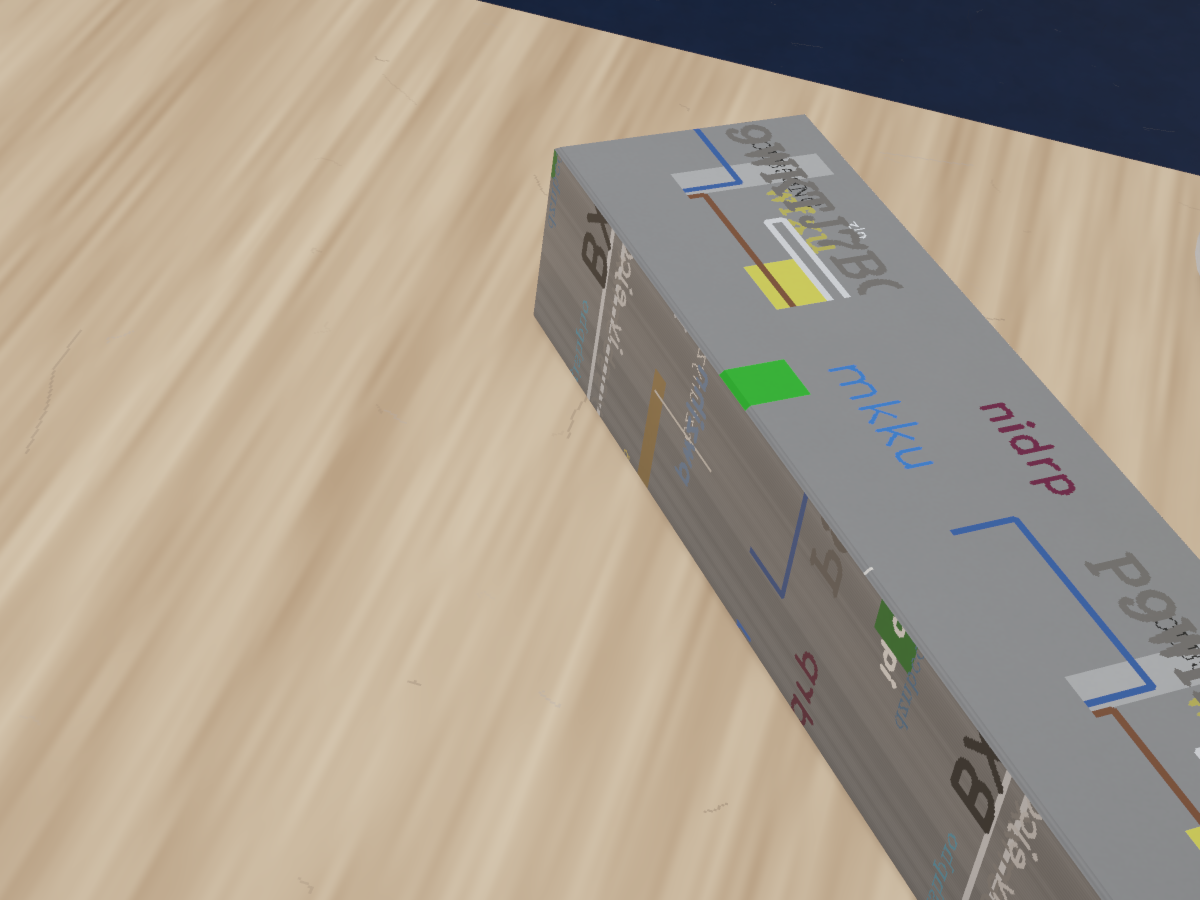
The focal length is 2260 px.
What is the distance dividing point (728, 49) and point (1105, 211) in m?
1.573

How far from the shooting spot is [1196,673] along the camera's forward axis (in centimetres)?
30.1

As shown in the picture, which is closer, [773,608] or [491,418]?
[773,608]

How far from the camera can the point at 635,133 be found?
1.505ft

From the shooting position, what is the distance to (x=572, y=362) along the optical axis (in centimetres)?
39.3

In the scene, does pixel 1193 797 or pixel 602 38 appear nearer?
pixel 1193 797

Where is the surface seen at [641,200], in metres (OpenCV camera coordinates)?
(0.007, -0.041, 0.373)

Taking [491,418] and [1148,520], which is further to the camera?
[491,418]

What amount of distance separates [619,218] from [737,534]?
0.059 m

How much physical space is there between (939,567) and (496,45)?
0.208m

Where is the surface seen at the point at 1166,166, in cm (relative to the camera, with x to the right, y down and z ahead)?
(48.5, -24.3, 193.5)

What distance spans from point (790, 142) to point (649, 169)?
0.028 m

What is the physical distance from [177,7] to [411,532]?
168mm

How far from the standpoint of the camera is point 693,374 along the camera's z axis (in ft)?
1.143

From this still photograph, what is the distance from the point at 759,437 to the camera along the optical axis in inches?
13.05

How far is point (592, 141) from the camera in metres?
0.454

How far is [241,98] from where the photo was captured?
0.451 metres

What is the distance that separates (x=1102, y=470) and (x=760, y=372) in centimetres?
5.2

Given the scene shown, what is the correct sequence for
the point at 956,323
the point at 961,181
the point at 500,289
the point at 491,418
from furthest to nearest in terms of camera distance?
1. the point at 961,181
2. the point at 500,289
3. the point at 491,418
4. the point at 956,323

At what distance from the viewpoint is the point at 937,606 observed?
30.5cm

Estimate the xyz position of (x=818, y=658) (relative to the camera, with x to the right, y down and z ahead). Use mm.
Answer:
(32, 30, 327)

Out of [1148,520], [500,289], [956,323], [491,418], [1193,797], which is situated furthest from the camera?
[500,289]

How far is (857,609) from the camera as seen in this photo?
31.3 centimetres
